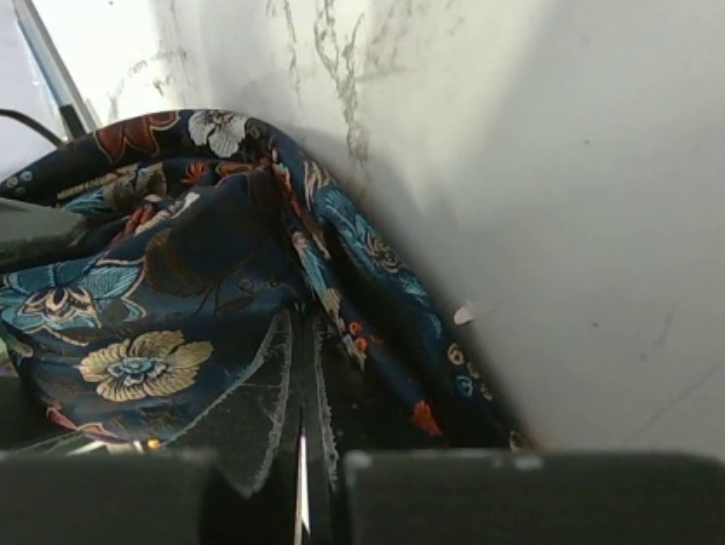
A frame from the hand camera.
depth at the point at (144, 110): 264 mm
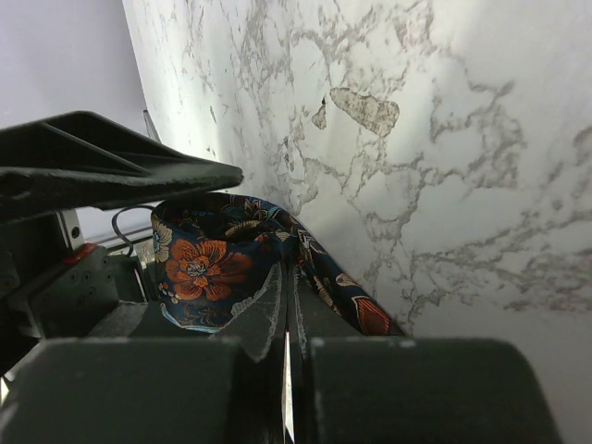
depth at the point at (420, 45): 68 mm
